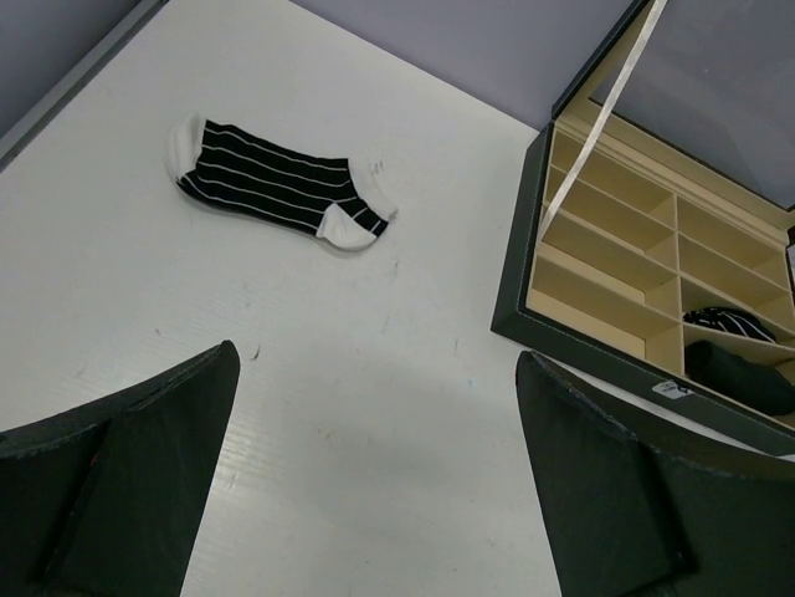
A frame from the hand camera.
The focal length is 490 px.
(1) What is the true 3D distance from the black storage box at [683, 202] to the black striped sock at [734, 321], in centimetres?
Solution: about 15.0 cm
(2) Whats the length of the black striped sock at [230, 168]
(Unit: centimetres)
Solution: about 17.9 cm
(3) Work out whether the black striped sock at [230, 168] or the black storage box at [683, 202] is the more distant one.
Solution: the black storage box
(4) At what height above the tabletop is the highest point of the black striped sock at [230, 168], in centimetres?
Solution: about 2.2 cm
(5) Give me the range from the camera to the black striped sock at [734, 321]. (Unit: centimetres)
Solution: about 48.3 cm
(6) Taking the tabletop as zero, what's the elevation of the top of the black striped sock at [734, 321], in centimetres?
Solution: about 4.9 cm
